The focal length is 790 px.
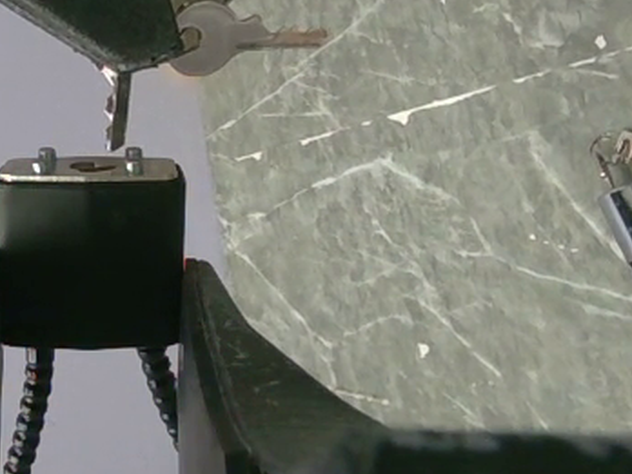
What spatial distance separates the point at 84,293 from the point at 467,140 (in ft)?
1.55

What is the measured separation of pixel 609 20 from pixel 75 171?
1.402 feet

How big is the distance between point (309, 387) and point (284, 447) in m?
0.02

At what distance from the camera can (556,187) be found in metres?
0.53

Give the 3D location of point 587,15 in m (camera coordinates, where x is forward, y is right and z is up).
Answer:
(0.496, 0.155, 0.131)

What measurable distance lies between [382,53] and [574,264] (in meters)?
0.21

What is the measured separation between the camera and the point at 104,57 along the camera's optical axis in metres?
0.13

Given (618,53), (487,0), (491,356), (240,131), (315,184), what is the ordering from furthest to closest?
(240,131) > (315,184) > (491,356) > (487,0) > (618,53)

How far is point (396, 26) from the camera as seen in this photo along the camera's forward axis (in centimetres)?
60.9

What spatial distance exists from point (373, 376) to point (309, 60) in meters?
0.27

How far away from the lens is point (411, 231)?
629 millimetres

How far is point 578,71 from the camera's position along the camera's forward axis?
50.5 centimetres

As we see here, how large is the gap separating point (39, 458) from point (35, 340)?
654 mm

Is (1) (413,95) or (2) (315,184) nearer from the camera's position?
(1) (413,95)

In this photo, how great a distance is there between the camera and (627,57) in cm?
48.1

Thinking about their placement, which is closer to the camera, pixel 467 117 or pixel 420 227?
pixel 467 117

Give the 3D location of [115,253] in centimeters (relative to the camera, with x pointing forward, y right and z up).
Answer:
(13.1, -3.4, -0.3)

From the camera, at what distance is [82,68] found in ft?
2.51

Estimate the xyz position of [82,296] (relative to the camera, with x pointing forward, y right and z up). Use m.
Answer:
(0.132, -0.040, -0.011)

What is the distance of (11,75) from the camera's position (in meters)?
0.72

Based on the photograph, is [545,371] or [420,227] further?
[420,227]

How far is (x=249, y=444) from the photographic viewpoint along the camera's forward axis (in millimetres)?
71

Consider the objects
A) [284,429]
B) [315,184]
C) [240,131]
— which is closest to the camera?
[284,429]
